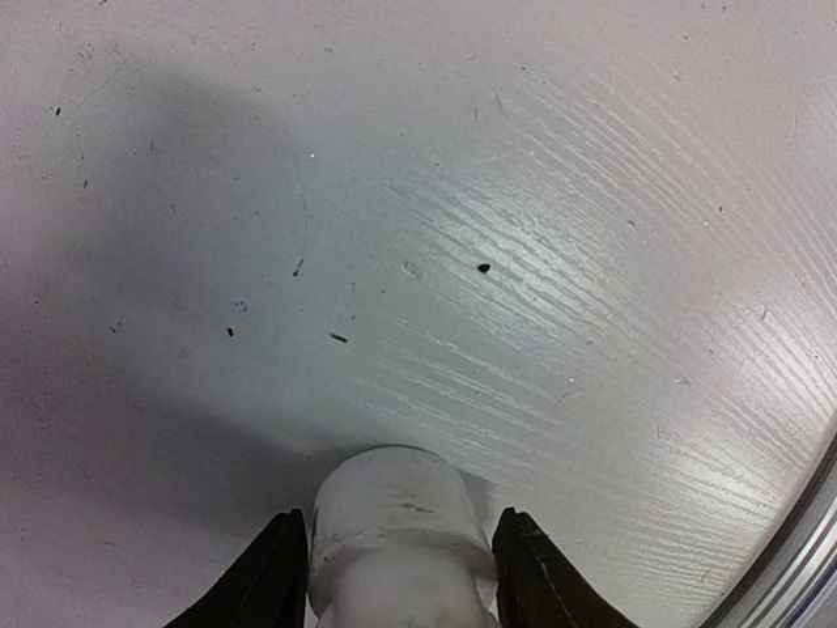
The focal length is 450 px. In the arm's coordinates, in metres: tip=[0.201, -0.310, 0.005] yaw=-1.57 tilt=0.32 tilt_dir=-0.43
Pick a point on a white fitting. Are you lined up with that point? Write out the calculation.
White fitting: pixel (402, 559)
Spot straight below the gripper: (404, 511)
Offset right in the image ≈ -0.004 m
Offset up in the image ≈ 0.011 m, ignoring height (the point only appears below the landing spot because of the viewpoint)
Image right, in the arm's axes = (cos(yaw), sin(yaw)) = (cos(-1.57), sin(-1.57)) = (0.001, -1.000)
Image up, in the arm's axes = (-sin(yaw), cos(yaw)) = (1.000, 0.001)
Move = offset right × image right + offset up × image up = -0.004 × (0.001, -1.000) + 0.011 × (1.000, 0.001) = (0.011, 0.004) m
Goal = tip + move = (0.201, -0.310) + (0.011, 0.004) = (0.212, -0.306) m
Distance to move = √(0.011² + 0.004²) = 0.012 m
Lined up (within 0.02 m)? 0.012 < 0.02, so yes
